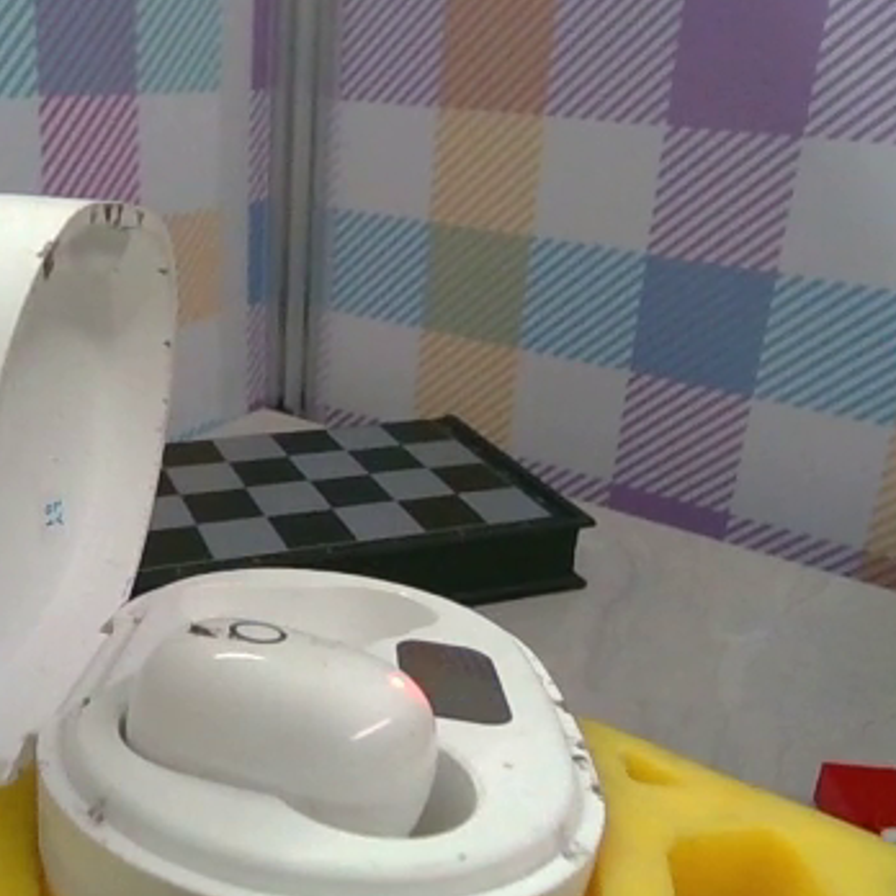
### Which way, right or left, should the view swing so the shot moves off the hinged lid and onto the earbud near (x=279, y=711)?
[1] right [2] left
[1]

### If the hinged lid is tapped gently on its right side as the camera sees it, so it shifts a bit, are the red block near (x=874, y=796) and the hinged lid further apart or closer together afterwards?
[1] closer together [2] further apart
[2]

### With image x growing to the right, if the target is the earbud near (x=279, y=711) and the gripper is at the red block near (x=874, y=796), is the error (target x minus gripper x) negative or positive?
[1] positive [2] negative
[2]

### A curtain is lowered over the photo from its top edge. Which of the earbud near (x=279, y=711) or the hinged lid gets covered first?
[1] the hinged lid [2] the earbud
[1]

